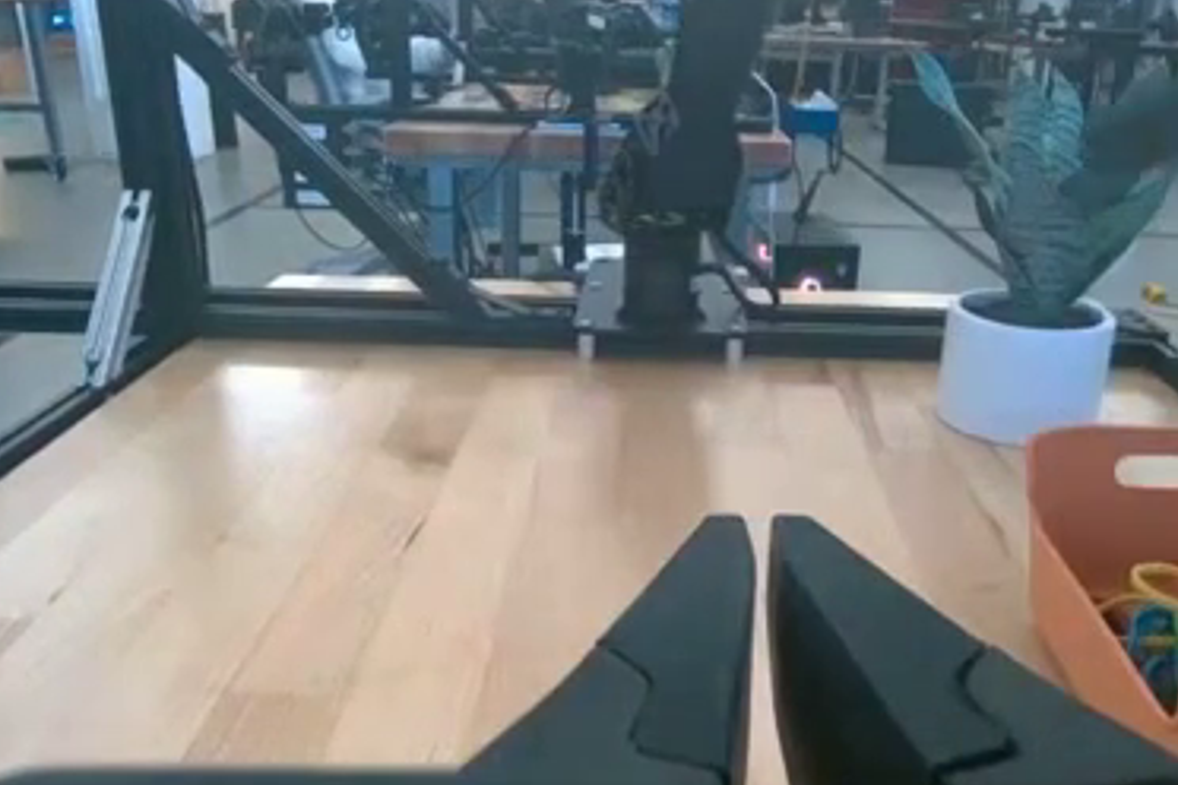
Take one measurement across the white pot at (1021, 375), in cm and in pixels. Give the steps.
Actual size ≈ 9.5 cm
Edge pixels: (941, 363), (1105, 375)
Apparent size = √((1105 − 941)² + (375 − 363)²) = 164 px
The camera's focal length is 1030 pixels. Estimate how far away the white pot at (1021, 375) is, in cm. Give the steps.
Distance = focal length × actual size / apparent size = 1030 × 9.5 / 164 = 59.7 cm
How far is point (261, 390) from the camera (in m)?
0.671
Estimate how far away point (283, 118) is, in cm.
72.7
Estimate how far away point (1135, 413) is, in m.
0.663
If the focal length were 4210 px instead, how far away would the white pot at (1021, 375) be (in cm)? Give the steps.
Distance = focal length × actual size / apparent size = 4210 × 9.5 / 164 = 243.9 cm
